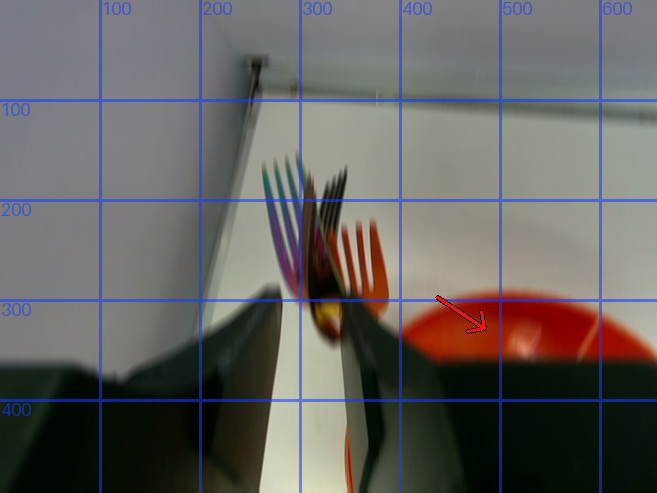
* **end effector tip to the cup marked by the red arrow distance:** 10.7 cm.
